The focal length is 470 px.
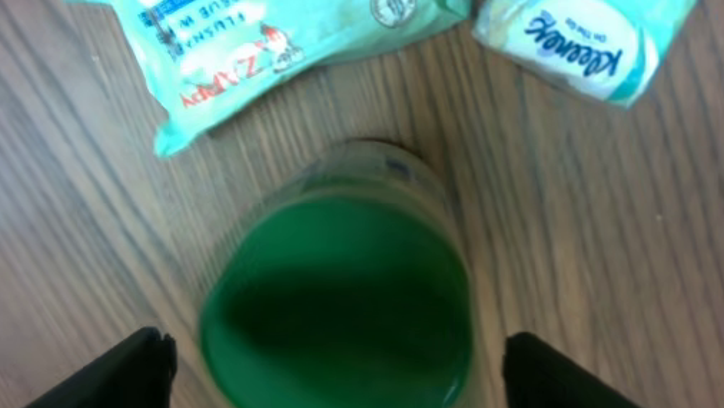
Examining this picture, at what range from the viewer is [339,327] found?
93mm

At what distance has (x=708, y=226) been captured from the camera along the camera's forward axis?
0.579ft

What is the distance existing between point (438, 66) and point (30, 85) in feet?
0.557

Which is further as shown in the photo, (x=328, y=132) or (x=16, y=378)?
(x=16, y=378)

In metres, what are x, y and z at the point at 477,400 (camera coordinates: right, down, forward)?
(0.051, 0.087, 0.211)

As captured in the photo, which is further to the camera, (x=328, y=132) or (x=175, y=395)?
(x=175, y=395)

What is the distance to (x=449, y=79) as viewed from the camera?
170mm

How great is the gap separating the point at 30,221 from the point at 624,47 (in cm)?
24.7

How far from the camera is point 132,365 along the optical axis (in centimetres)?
7.8

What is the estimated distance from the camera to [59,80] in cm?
18.7

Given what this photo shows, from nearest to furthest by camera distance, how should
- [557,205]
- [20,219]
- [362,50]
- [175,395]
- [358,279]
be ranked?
[358,279] → [362,50] → [557,205] → [20,219] → [175,395]

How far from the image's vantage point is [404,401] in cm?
9.7

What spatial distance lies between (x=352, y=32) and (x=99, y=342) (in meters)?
0.194

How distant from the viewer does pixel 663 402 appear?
201 millimetres

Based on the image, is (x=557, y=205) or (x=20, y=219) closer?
(x=557, y=205)

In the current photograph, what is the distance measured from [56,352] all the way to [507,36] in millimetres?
252

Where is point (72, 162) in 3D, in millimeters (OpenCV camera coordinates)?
(-127, -18, 198)

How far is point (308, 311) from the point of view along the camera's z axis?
92mm

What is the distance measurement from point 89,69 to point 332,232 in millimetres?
152

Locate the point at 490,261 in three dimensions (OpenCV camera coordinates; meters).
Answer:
(0.052, 0.023, 0.190)

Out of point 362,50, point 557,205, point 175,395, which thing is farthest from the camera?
point 175,395

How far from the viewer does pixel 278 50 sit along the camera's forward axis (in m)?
0.146

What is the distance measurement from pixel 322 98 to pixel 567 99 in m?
0.090
